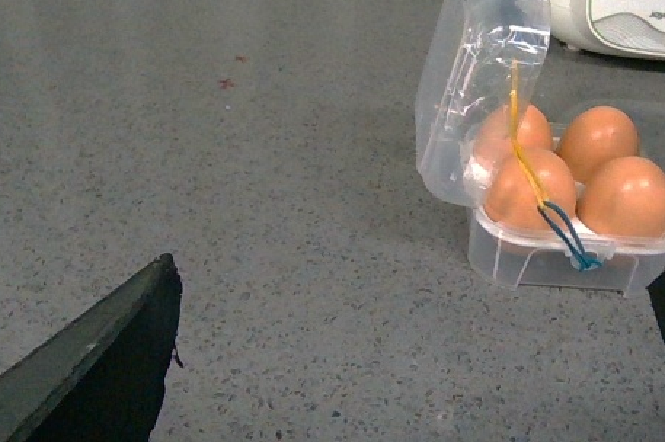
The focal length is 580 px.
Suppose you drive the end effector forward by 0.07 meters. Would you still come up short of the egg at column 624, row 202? yes
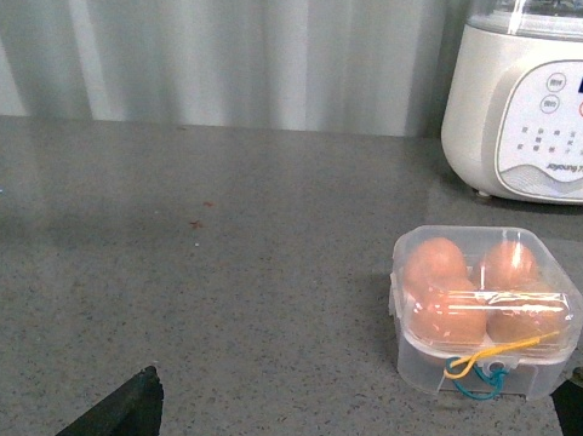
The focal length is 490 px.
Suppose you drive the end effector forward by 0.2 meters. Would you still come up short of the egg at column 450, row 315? no
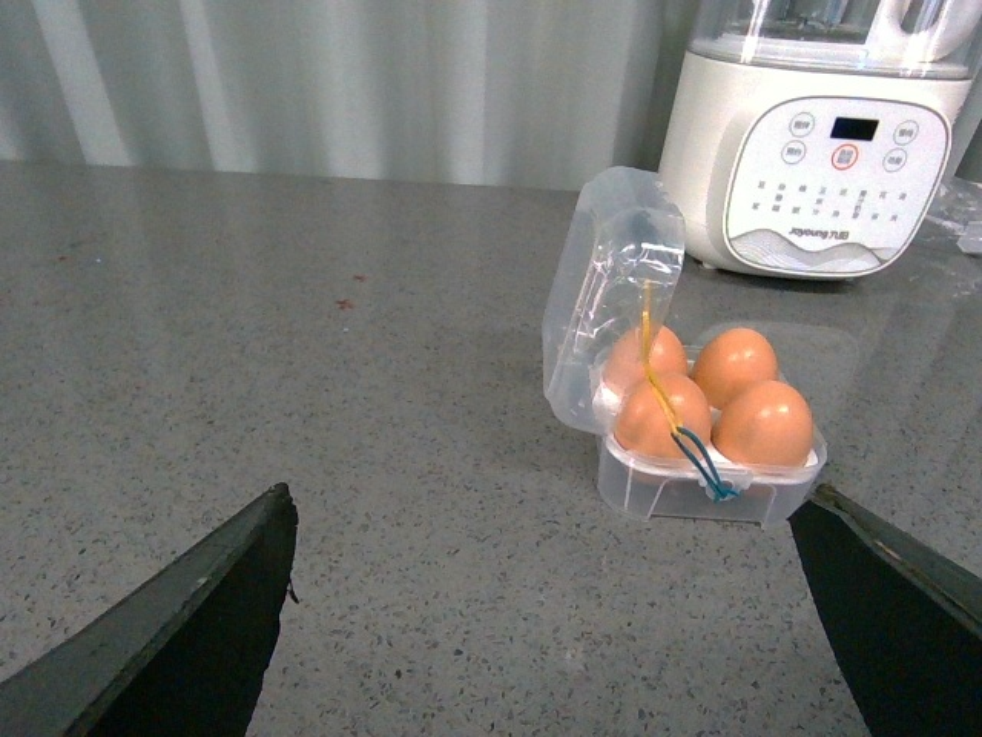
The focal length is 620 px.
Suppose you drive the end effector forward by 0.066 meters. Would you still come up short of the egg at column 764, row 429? yes
